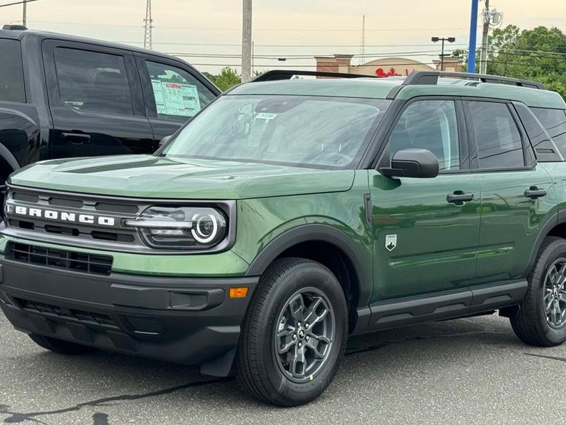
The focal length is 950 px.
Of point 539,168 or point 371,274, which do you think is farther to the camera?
point 539,168

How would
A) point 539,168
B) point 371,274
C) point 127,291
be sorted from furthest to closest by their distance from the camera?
point 539,168 > point 371,274 > point 127,291

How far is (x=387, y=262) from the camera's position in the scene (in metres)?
5.58

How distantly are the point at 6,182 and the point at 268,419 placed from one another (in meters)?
2.01

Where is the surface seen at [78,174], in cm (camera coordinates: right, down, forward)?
(-109, -20, 509)

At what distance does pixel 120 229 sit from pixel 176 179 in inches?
15.1

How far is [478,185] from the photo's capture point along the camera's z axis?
6218 mm

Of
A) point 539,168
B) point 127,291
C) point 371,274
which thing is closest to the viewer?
point 127,291

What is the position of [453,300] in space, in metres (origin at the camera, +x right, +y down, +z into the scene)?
(1.09, 0.57, 6.08)

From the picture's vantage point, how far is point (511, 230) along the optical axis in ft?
21.3

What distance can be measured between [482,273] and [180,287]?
2488mm

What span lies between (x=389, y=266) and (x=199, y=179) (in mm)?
1364

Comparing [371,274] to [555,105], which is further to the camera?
[555,105]

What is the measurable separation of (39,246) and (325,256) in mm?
1585

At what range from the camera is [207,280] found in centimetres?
465

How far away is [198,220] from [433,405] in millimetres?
1742

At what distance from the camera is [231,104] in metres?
6.56

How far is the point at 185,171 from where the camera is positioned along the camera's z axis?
5.17 meters

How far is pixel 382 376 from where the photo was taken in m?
5.91

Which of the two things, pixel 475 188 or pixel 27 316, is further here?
pixel 475 188

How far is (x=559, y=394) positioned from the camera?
5667mm

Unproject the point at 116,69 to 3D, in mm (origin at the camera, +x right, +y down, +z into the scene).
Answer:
(-1456, -1247, 8343)

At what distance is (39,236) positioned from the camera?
505cm
